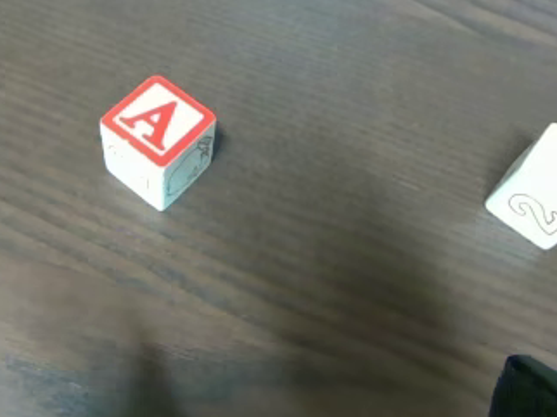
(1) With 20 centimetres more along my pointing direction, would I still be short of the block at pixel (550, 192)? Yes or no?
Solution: no
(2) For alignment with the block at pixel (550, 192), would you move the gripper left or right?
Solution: Confirmed: right.
